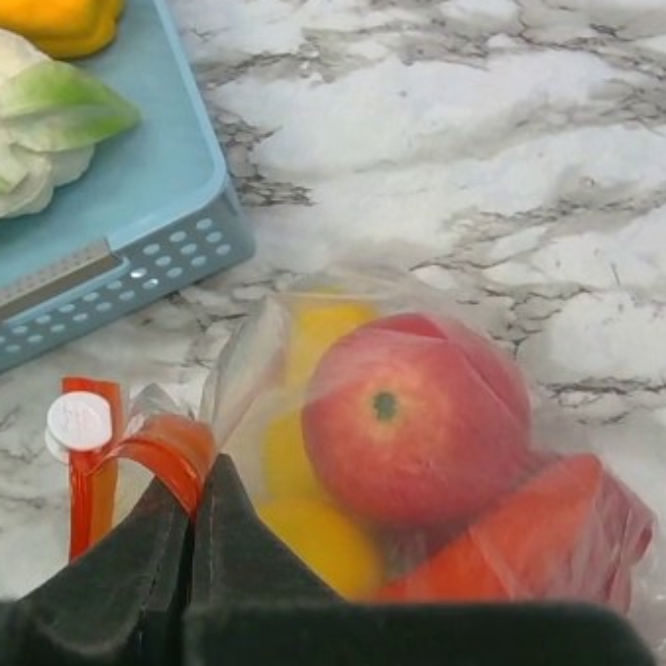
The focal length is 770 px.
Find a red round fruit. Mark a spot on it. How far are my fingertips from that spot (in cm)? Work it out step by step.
Where the fingertips would meet: at (201, 474), depth ≈ 14.9 cm
Red round fruit: at (417, 407), depth ≈ 25.3 cm
Ahead = object depth − fingertip depth = 25.3 − 14.9 = 10.4 cm
Right of the fingertips ≈ 6.7 cm
Down from the fingertips ≈ -0.8 cm
Total distance = √(ahead² + right² + down²) = √(10.4² + 6.7² + (-0.8)²) = 12.4 cm
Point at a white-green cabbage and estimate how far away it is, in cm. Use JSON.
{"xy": [2, 122], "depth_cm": 42.7}
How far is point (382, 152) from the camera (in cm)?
42.7
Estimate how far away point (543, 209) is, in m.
0.387
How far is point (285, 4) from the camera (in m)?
0.483
